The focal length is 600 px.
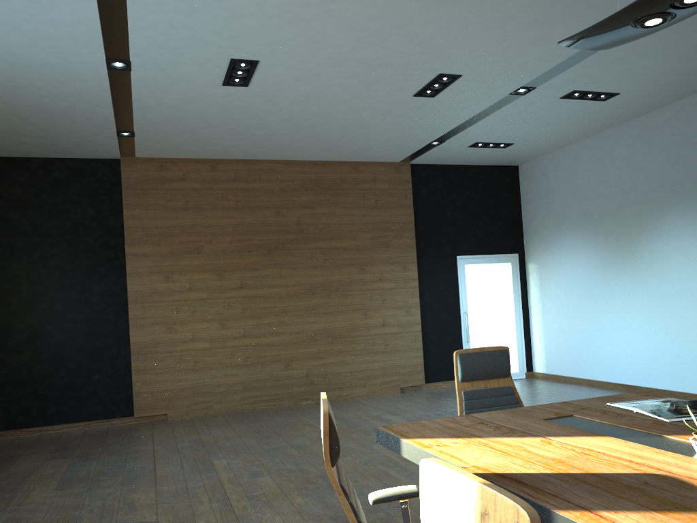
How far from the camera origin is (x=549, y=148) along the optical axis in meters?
9.46

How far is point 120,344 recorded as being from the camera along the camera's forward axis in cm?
838

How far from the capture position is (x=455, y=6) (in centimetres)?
469

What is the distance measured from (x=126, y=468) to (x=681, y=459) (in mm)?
5115

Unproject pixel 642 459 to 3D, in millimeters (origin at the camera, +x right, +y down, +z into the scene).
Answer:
(1113, 643, 2284)

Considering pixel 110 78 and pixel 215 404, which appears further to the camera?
pixel 215 404

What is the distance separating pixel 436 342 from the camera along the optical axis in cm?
993

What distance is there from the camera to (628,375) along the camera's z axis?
8.43m

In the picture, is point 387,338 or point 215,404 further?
point 387,338

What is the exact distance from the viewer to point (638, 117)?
802 centimetres

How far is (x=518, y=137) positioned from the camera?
8689 millimetres

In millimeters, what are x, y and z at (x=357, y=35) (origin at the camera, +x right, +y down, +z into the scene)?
(78, -2139, 5088)

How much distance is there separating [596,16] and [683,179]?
3.30m

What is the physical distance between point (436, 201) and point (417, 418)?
4049 millimetres

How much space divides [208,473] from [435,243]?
228 inches

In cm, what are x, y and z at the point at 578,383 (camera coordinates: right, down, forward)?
(357, 147, 938)

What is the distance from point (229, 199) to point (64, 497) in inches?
194

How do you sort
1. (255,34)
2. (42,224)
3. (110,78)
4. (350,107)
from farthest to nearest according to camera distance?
(42,224) → (350,107) → (110,78) → (255,34)

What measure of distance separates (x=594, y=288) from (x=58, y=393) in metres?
7.73

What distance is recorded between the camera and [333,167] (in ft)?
30.8

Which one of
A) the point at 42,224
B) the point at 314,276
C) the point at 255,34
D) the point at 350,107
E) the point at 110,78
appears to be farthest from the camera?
the point at 314,276

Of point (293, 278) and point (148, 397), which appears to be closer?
point (148, 397)

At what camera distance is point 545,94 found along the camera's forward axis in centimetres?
689
